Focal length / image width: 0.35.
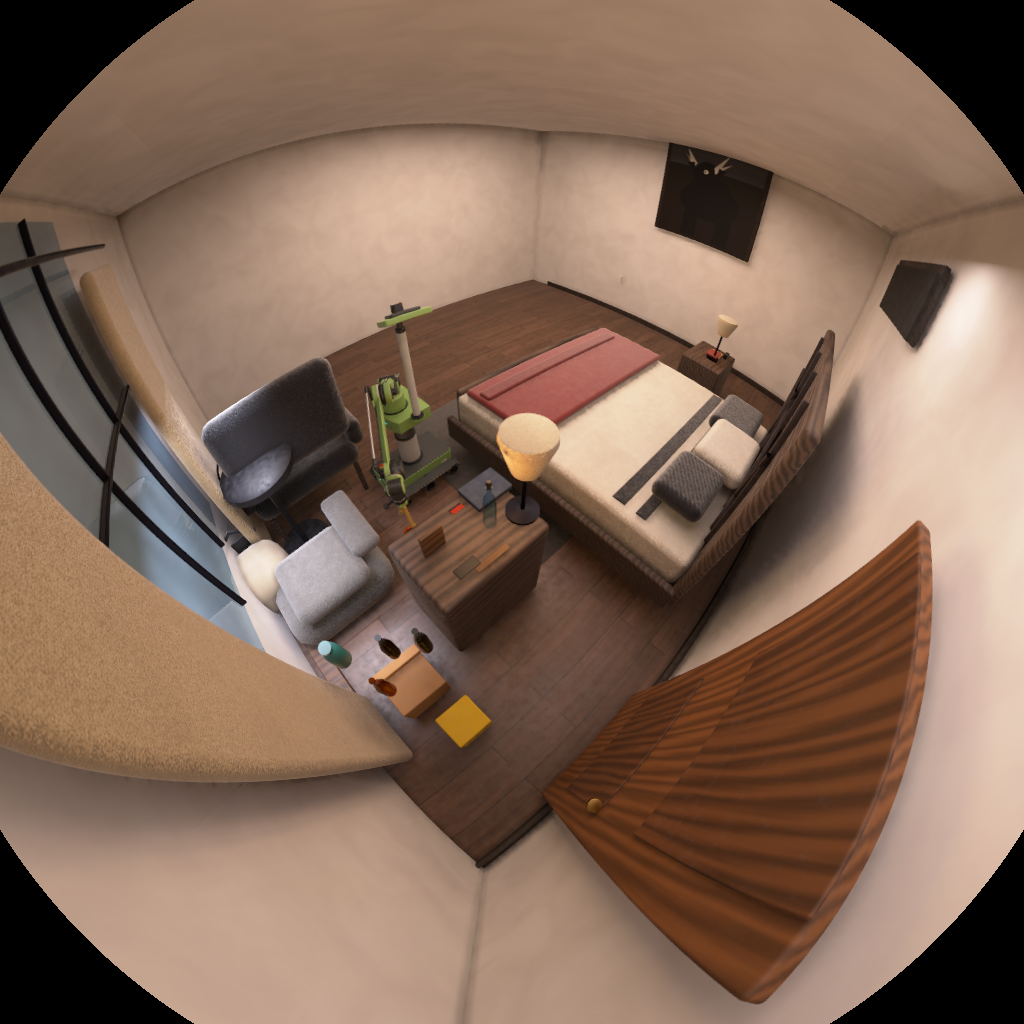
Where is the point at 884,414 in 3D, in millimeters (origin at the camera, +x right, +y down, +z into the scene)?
(1782, -466, 1033)

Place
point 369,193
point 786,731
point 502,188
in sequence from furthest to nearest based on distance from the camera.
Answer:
point 502,188 → point 369,193 → point 786,731

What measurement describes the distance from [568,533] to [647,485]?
0.73m

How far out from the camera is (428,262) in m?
4.35

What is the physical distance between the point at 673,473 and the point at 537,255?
5.71 m

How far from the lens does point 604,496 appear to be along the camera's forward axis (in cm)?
218.5

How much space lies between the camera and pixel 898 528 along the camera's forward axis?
2.023ft

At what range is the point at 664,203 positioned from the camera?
3.34 metres

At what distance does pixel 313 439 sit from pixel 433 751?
208.8 cm

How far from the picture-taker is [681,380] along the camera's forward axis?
3.03 metres

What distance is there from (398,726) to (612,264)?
20.874 ft

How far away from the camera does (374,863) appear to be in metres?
0.76

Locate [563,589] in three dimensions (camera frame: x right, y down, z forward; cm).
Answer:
(35.5, 53.5, 245.2)

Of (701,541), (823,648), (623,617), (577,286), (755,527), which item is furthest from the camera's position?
(577,286)

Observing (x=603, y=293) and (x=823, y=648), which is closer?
(x=823, y=648)

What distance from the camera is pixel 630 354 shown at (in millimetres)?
3097

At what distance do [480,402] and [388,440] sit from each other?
114.7 centimetres

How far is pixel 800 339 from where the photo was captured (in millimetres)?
3288

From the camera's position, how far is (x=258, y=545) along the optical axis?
2.05m

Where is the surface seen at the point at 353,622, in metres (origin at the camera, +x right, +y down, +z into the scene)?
(-1.083, 0.755, 2.244)

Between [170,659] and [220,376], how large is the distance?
4.42 metres

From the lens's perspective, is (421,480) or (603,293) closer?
(421,480)

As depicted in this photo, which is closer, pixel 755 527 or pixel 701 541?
pixel 701 541
